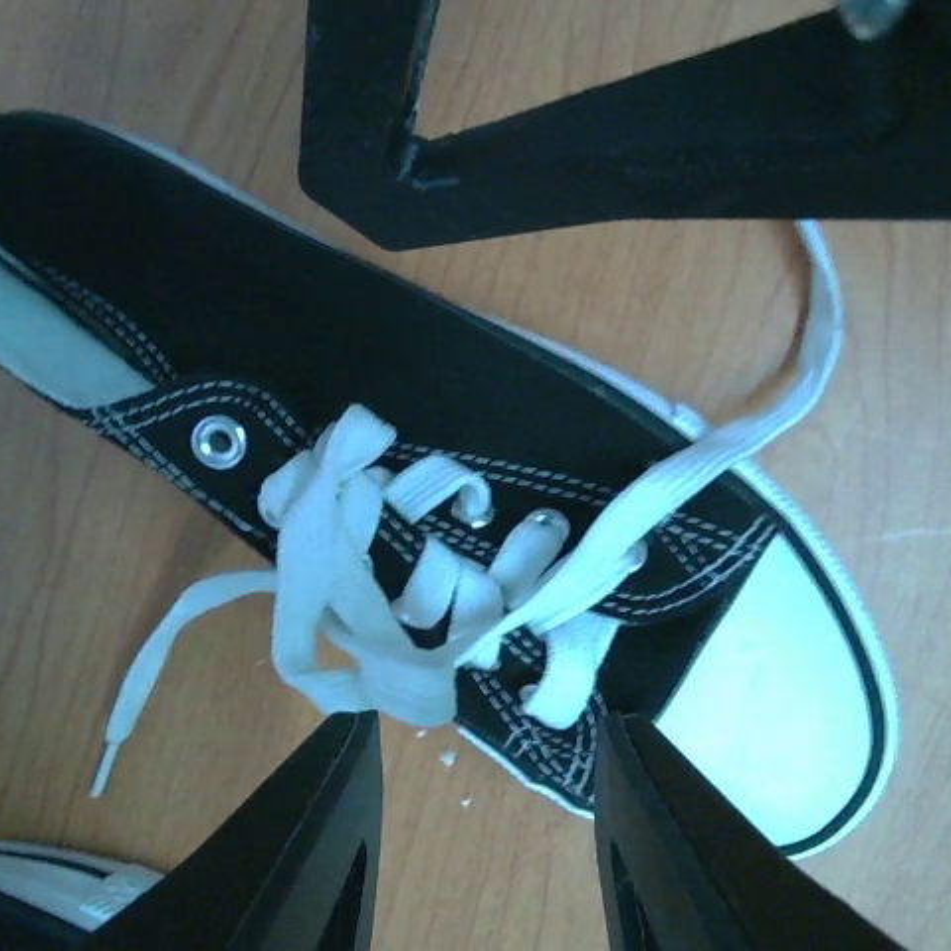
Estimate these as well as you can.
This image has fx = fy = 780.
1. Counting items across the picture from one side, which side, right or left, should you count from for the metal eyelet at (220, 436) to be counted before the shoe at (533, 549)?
left
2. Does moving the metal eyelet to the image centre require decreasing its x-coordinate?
no
